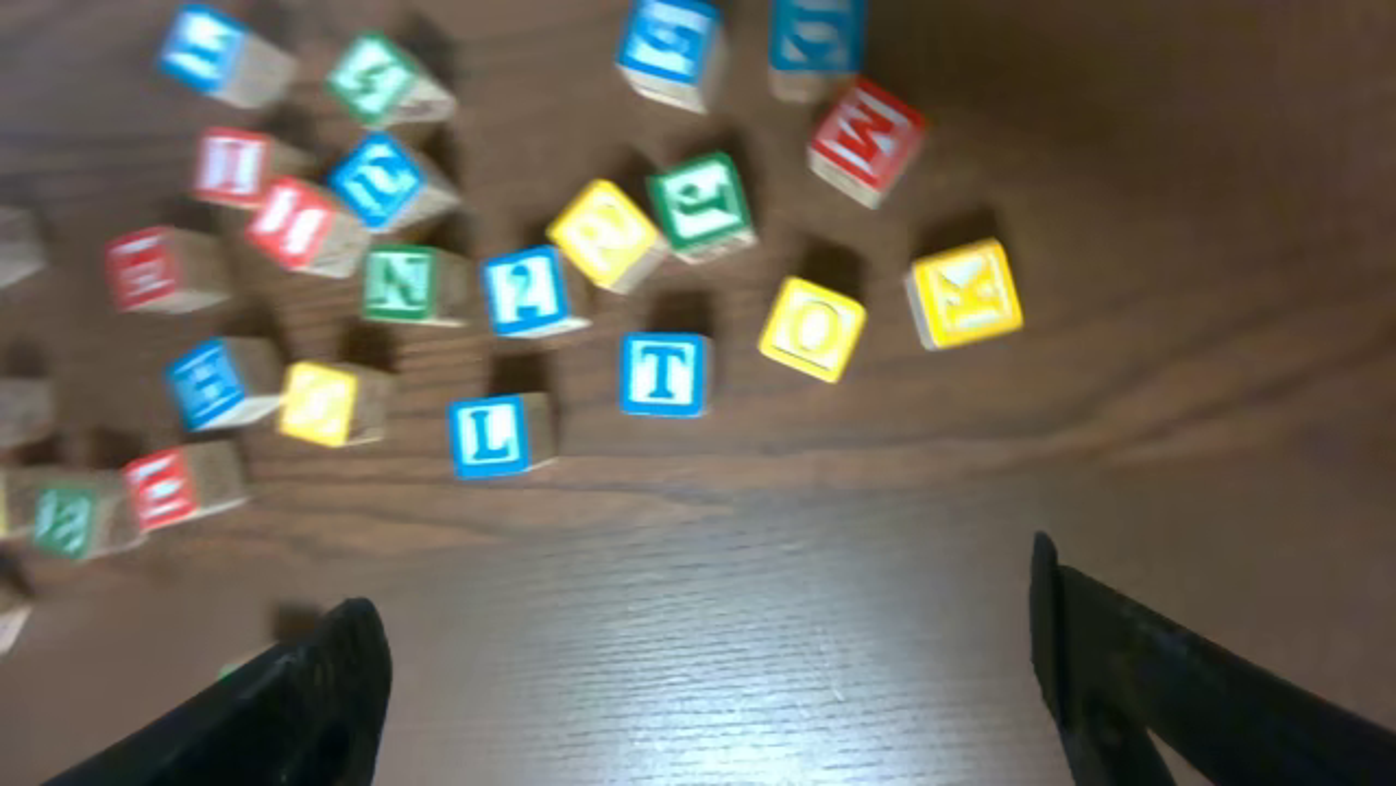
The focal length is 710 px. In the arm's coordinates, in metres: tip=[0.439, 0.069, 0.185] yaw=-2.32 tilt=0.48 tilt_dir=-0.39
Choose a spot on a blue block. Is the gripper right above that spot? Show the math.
Blue block: pixel (662, 356)
Where the gripper would land: (779, 484)
Gap right in the picture ≈ -0.041 m
Gap up in the picture ≈ 0.050 m
Picture right, in the arm's axes = (cos(yaw), sin(yaw)) = (cos(-2.32), sin(-2.32)) = (-0.681, -0.732)
Picture up, in the arm's axes = (-sin(yaw), cos(yaw)) = (0.732, -0.681)
Move = gap right × picture right + gap up × picture up = -0.041 × (-0.681, -0.732) + 0.050 × (0.732, -0.681) = (0.065, -0.004) m
New position = tip + move = (0.439, 0.069) + (0.065, -0.004) = (0.504, 0.065) m
Length of the move = √(0.065² + (-0.004)²) = 0.065 m
Lined up (within 0.02 m)? 0.065 ≥ 0.02, so no
